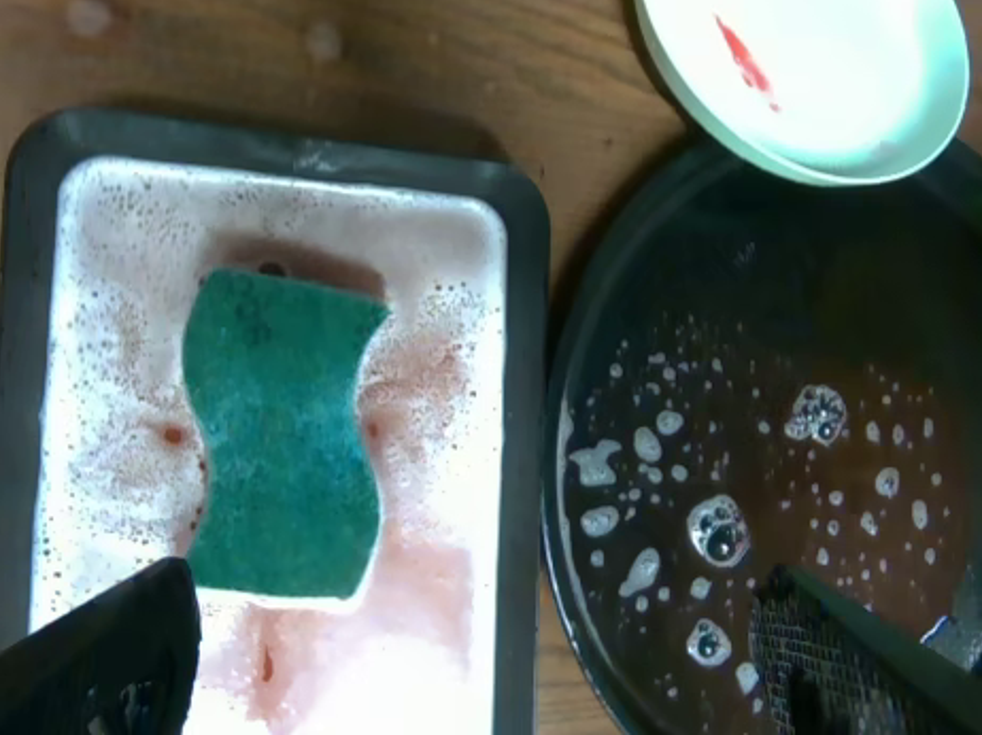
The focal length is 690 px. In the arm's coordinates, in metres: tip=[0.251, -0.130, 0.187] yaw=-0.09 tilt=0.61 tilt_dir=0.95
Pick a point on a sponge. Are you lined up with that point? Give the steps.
Sponge: at (285, 436)
Going straight down, the gripper lands at: (323, 470)
Error right in the image ≈ -0.014 m
Error up in the image ≈ 0.014 m
Image right, in the arm's axes = (cos(yaw), sin(yaw)) = (cos(-0.09), sin(-0.09)) = (0.996, -0.090)
Image up, in the arm's axes = (-sin(yaw), cos(yaw)) = (0.090, 0.996)
Move = error right · image right + error up · image up = -0.014 · (0.996, -0.090) + 0.014 · (0.090, 0.996) = (-0.013, 0.015) m
Target = tip + move = (0.251, -0.130) + (-0.013, 0.015) = (0.238, -0.115) m
Distance to move = √((-0.013)² + 0.015²) = 0.01985 m
Lined up (within 0.02 m)? 0.01985 < 0.02, so yes
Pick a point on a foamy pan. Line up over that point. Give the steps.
Foamy pan: at (28, 398)
Going straight down, the gripper lands at: (323, 470)
Error right in the image ≈ -0.102 m
Error up in the image ≈ 0.027 m
Image right, in the arm's axes = (cos(yaw), sin(yaw)) = (cos(-0.09), sin(-0.09)) = (0.996, -0.090)
Image up, in the arm's axes = (-sin(yaw), cos(yaw)) = (0.090, 0.996)
Move = error right · image right + error up · image up = -0.102 · (0.996, -0.090) + 0.027 · (0.090, 0.996) = (-0.099, 0.036) m
Target = tip + move = (0.251, -0.130) + (-0.099, 0.036) = (0.152, -0.094) m
Distance to move = √((-0.099)² + 0.036²) = 0.105 m
Lined up already (within 0.02 m)? 0.105 ≥ 0.02, so no
